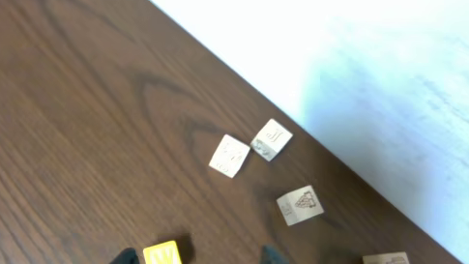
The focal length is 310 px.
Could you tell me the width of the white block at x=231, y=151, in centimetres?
2.9 centimetres
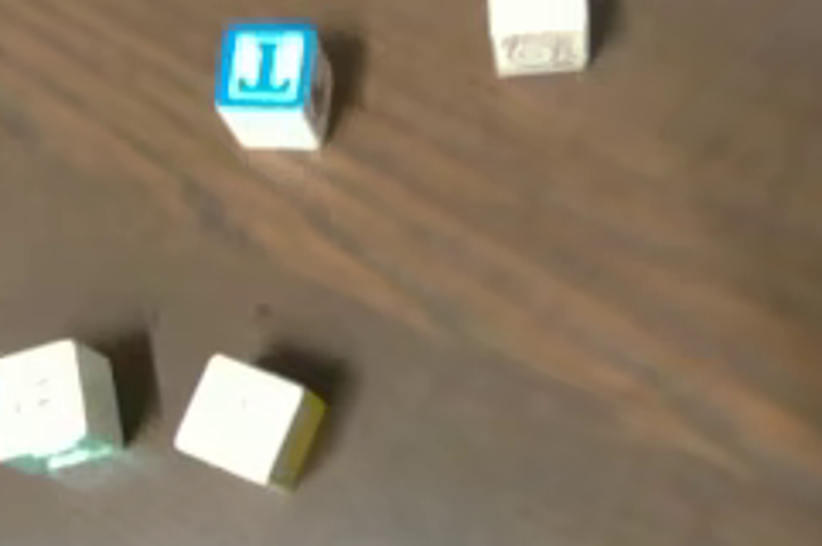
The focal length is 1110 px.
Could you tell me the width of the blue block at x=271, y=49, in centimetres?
3.2 centimetres
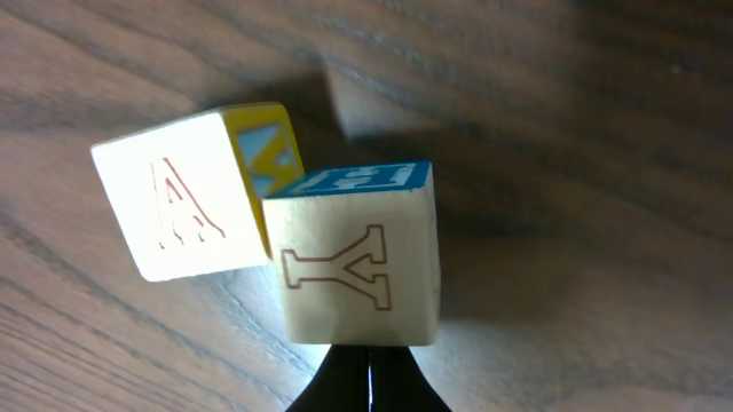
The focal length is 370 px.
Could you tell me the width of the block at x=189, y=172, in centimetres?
4.0 centimetres
